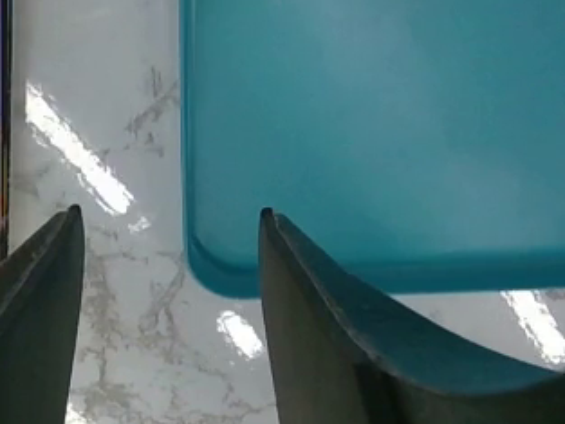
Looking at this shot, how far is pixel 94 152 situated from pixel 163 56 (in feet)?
0.139

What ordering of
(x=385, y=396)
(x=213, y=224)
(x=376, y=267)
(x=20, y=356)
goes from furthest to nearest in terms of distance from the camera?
(x=376, y=267) → (x=213, y=224) → (x=20, y=356) → (x=385, y=396)

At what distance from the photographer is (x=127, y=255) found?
0.263m

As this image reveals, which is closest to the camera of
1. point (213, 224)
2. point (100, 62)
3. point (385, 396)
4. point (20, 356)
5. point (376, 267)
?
point (385, 396)

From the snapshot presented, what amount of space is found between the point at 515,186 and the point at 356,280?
182mm

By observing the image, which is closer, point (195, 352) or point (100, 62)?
point (100, 62)

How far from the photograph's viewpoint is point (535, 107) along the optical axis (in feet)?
0.841

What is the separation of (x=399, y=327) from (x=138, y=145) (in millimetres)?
165

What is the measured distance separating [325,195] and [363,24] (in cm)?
6.5

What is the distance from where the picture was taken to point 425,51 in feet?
0.779

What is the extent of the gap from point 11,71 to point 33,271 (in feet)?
0.387

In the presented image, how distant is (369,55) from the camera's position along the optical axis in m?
0.235

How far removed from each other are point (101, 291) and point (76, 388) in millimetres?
54

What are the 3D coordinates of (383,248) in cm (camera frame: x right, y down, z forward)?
(3.7, 1.3, 27.9)

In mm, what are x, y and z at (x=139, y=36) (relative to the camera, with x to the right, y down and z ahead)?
(-45, -56, 217)

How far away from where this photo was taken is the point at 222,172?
249mm

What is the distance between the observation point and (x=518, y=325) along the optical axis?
12.39 inches

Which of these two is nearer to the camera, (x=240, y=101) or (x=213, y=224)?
(x=240, y=101)

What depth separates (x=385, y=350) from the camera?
3.20 inches

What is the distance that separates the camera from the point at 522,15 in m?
0.236

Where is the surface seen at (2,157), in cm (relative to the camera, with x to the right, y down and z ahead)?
(-8.9, -1.7, 21.5)

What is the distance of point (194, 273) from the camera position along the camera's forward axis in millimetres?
269

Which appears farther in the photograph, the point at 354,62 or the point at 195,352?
the point at 195,352
